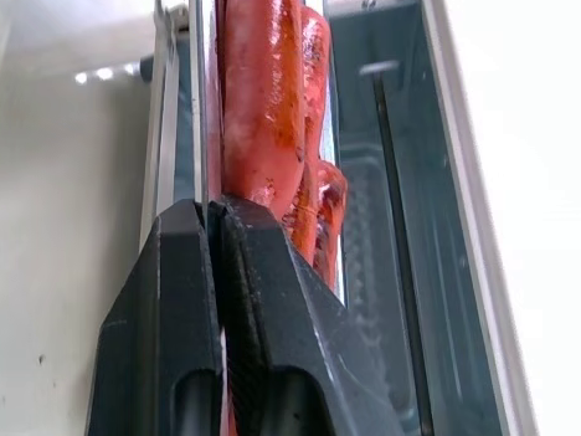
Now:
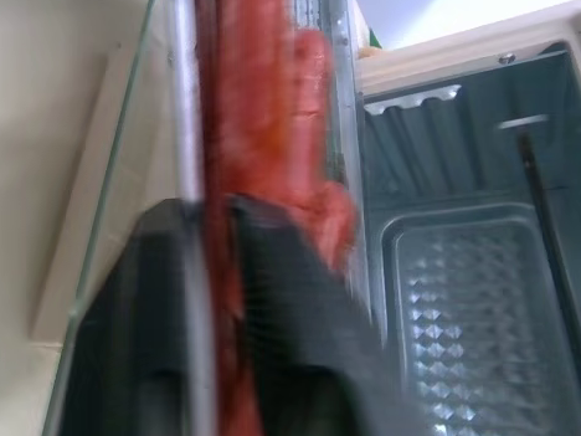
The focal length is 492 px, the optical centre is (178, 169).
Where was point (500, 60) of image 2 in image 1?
[363, 4]
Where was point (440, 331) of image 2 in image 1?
hidden
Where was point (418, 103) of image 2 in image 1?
hidden
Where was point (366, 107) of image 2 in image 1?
hidden
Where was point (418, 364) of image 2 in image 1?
hidden
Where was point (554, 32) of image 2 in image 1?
out of view
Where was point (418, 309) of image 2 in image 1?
hidden
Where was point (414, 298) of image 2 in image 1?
hidden
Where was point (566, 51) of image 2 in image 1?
out of view
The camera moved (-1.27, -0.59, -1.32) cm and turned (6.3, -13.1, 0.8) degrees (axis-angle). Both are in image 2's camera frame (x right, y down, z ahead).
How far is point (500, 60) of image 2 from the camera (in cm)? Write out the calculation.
Match in image 1: (363, 4)
Lens distortion: small
Without the rotation = (363, 4) rotated by (-6.3, 13.1, -0.8) degrees = (495, 43)
Shift in y = 43 − 60 = -17 px
Pixels from centre = 43 − 169 = -126 px
Depth = (focal length × move down − pixels from centre × move ahead) / shift = (492 × (-0.59) − (-126) × (-1.32)) / (-17) = (-290.28 − 166.32) / (-17) = -456.6 / (-17) = 26.9 cm
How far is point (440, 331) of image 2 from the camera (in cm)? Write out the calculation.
Match in image 1: hidden, so can't triangulate
Depth by eye ≈ 37.9 cm
